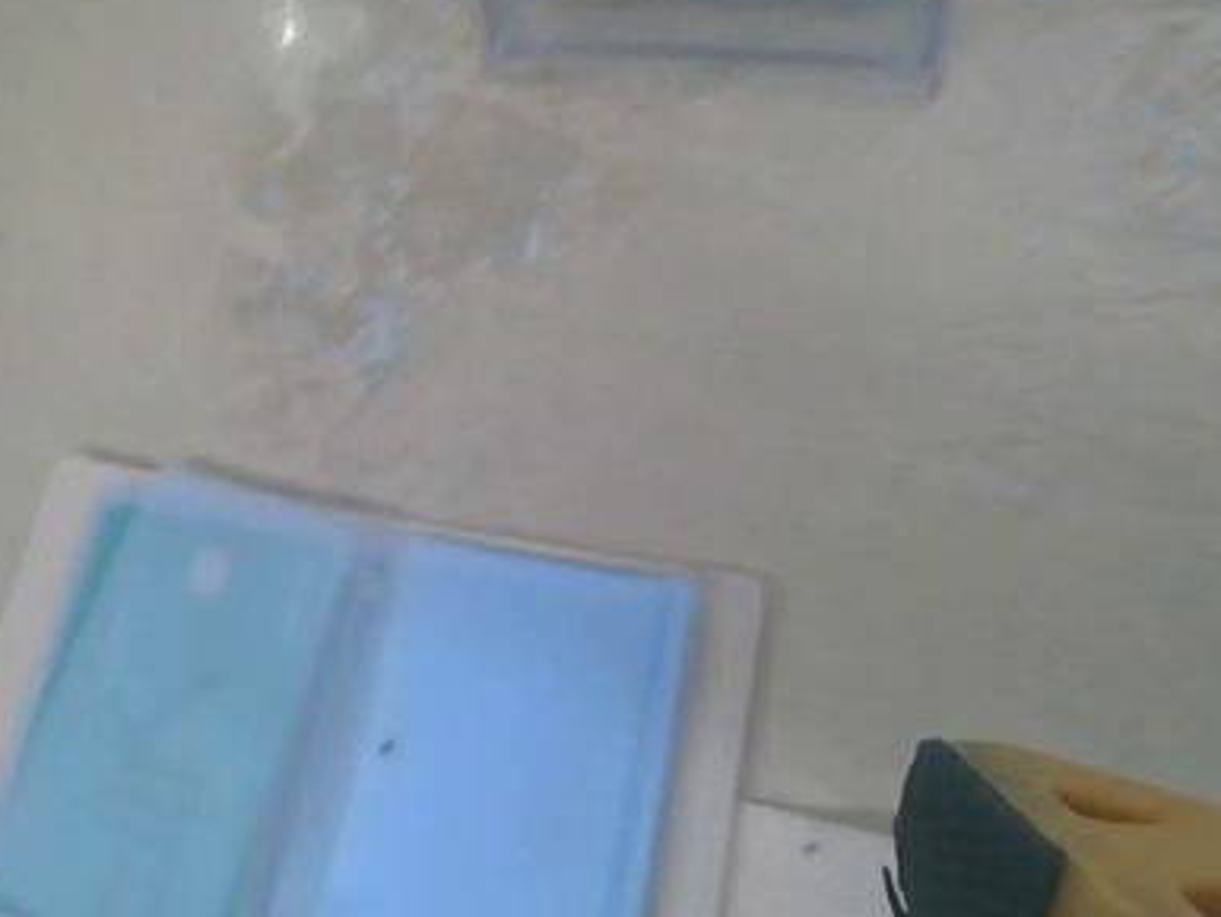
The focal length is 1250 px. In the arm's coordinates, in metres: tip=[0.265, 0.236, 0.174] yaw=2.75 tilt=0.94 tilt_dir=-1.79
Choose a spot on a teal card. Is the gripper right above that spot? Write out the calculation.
Teal card: pixel (166, 709)
Spot straight below the gripper: (627, 893)
Offset right in the image ≈ -0.095 m
Offset up in the image ≈ 0.036 m
Image right, in the arm's axes = (cos(yaw), sin(yaw)) = (cos(2.75), sin(2.75)) = (-0.924, 0.382)
Image up, in the arm's axes = (-sin(yaw), cos(yaw)) = (-0.382, -0.924)
Move = offset right × image right + offset up × image up = -0.095 × (-0.924, 0.382) + 0.036 × (-0.382, -0.924) = (0.074, -0.070) m
Goal = tip + move = (0.265, 0.236) + (0.074, -0.070) = (0.339, 0.166) m
Distance to move = √(0.074² + (-0.070)²) = 0.102 m
Lined up (within 0.02 m)? 0.102 ≥ 0.02, so no
